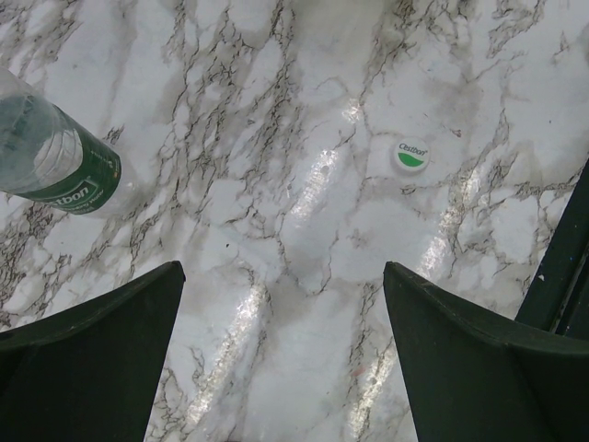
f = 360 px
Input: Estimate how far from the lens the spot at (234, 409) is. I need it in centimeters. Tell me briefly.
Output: Seen from the camera, the spot at (234, 409) lies at a depth of 28.5 centimeters.
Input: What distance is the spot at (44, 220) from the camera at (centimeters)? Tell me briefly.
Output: In this image, the depth of the spot at (44, 220) is roughly 31.6 centimeters.
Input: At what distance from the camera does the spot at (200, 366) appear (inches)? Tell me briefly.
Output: From where the picture was taken, the spot at (200, 366) is about 11.5 inches away.
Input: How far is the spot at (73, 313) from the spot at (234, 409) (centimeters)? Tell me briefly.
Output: Going straight from the spot at (73, 313) to the spot at (234, 409) covers 22.8 centimeters.
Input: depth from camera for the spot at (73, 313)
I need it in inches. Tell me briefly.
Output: From the lens, the spot at (73, 313) is about 3.6 inches away.
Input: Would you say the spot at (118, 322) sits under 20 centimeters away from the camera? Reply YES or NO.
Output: YES
